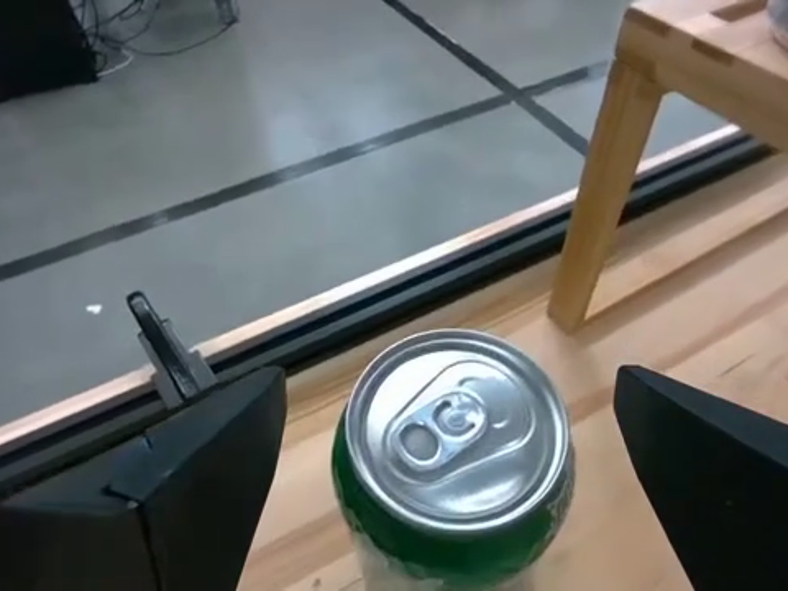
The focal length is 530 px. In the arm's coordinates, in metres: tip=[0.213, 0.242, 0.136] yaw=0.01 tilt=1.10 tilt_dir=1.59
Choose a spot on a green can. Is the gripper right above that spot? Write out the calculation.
Green can: pixel (452, 435)
Spot straight below the gripper: (453, 436)
Error right in the image ≈ 0.000 m
Error up in the image ≈ 0.000 m
Image right, in the arm's axes = (cos(yaw), sin(yaw)) = (cos(0.01), sin(0.01)) = (1.000, 0.010)
Image up, in the arm's axes = (-sin(yaw), cos(yaw)) = (-0.010, 1.000)
Move = error right × image right + error up × image up = 0.000 × (1.000, 0.010) + 0.000 × (-0.010, 1.000) = (0.000, 0.000) m
Target = tip + move = (0.213, 0.242) + (0.000, 0.000) = (0.213, 0.242) m
Length of the move = √(0.000² + 0.000²) = 0.000 m
Lined up (within 0.02 m)? 0.000 < 0.02, so yes
